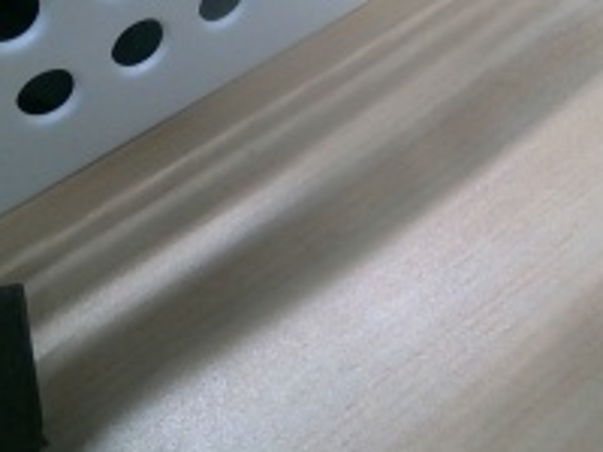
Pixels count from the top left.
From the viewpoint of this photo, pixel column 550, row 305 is 4.1 in away.
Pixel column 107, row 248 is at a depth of 4.3 in.
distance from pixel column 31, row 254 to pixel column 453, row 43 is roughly 3.4 in
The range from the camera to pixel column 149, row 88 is 4.1 in.
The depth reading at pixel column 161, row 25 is 3.8 in.
